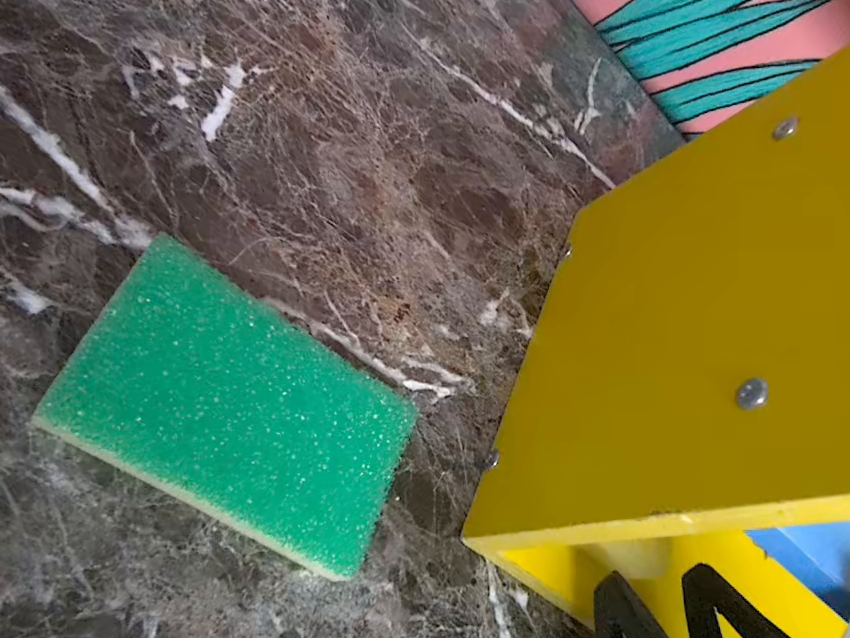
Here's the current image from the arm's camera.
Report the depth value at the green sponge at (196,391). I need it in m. 0.225
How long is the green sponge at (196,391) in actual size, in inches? 4.4
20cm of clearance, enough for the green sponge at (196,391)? Yes
